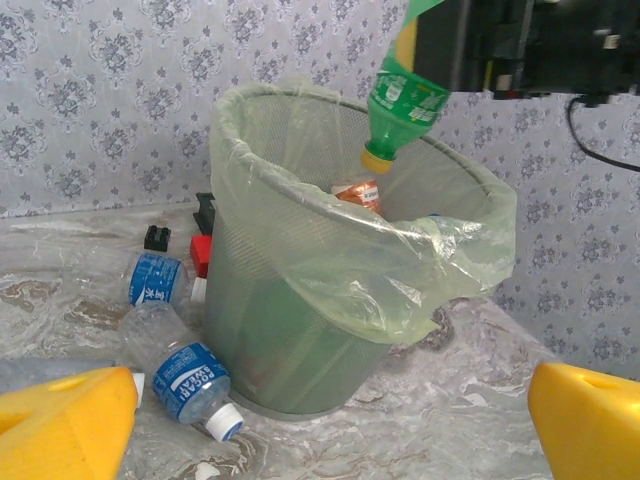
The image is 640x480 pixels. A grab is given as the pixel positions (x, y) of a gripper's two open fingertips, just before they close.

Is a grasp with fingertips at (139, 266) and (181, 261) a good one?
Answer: No

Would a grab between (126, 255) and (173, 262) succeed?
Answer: No

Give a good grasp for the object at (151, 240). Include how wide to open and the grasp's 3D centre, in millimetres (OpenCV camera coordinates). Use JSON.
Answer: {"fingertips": [[138, 239], [175, 246]], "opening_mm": 52, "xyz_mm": [-246, 3, 574]}

